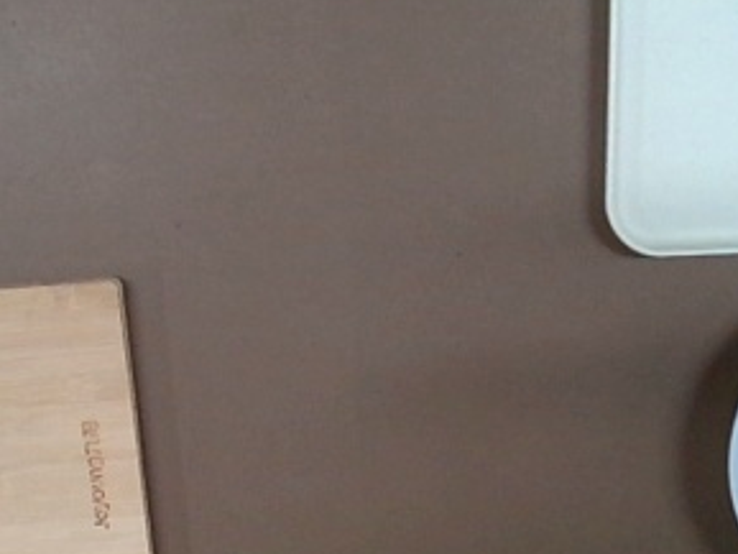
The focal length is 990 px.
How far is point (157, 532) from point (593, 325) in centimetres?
30.0

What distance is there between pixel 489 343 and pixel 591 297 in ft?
0.220

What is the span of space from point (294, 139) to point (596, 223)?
0.186 metres

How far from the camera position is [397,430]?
2.013 ft

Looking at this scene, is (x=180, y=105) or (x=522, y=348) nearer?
(x=180, y=105)

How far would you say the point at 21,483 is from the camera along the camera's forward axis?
587mm

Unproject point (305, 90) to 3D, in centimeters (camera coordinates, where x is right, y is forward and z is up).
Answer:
(-3.8, 57.9, 10.7)

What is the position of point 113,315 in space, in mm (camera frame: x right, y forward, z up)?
(-151, 575, -23)

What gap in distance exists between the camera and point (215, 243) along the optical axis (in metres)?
0.588

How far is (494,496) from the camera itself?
62.5 centimetres

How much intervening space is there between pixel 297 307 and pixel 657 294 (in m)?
0.218

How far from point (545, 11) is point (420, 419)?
0.251 meters

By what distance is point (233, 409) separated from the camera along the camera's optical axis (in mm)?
604

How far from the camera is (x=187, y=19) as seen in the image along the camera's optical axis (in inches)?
22.34

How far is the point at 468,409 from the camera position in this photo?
2.018 ft

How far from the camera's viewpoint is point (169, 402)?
600 mm

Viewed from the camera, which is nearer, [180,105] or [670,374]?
[180,105]

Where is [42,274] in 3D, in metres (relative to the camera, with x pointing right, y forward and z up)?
(-0.196, 0.582, 0.001)

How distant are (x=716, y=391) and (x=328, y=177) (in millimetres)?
275

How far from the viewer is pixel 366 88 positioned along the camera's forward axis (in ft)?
1.906

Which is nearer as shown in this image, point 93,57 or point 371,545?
point 93,57
